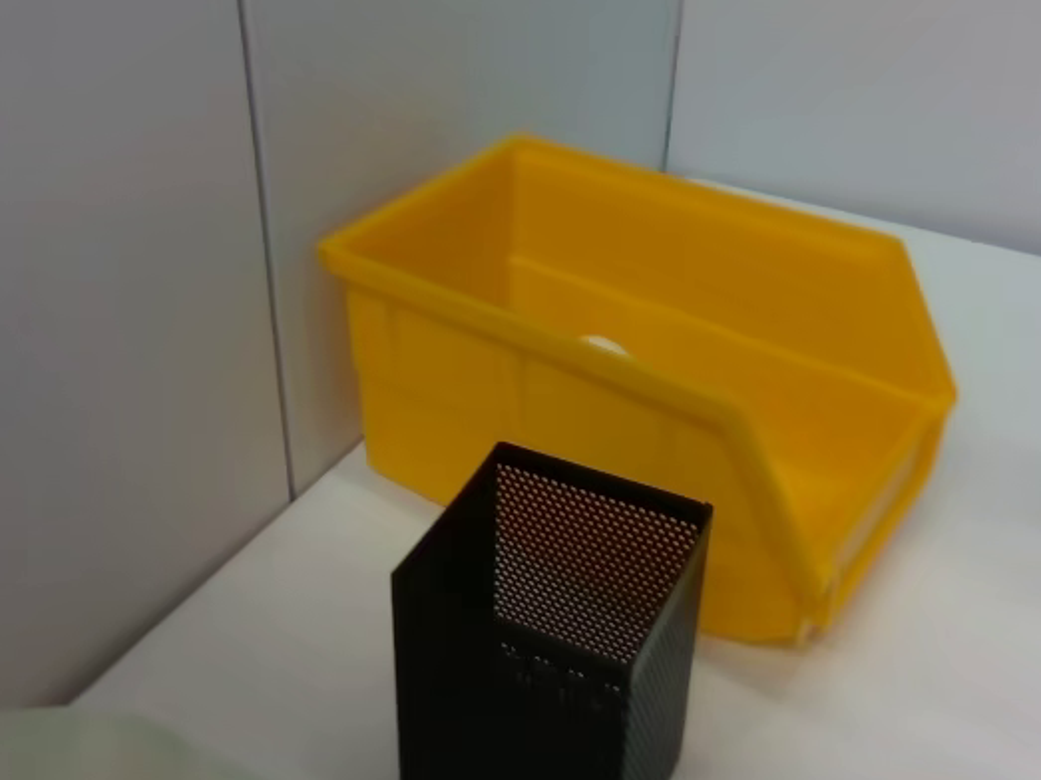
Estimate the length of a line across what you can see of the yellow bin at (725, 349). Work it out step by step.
True span ≈ 24.1 cm
Opposite edges: (349, 311), (927, 468)
Span in the image = √((927 − 349)² + (468 − 311)²) = 599 px
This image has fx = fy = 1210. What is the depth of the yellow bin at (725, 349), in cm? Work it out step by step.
Depth = focal length × true span ÷ span in the image = 1210 × 24.1 ÷ 599 = 48.7 cm
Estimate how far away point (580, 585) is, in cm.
40.1
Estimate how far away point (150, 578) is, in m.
0.464
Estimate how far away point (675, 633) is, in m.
0.348
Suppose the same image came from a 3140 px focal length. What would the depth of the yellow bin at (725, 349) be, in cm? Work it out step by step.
Depth = focal length × true span ÷ span in the image = 3140 × 24.1 ÷ 599 = 126.3 cm
